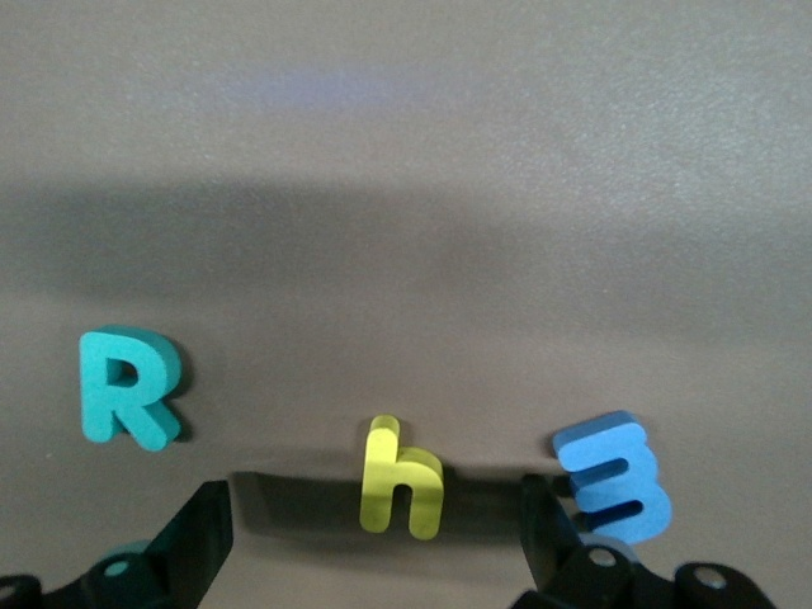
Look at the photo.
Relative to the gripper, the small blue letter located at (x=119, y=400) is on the left.
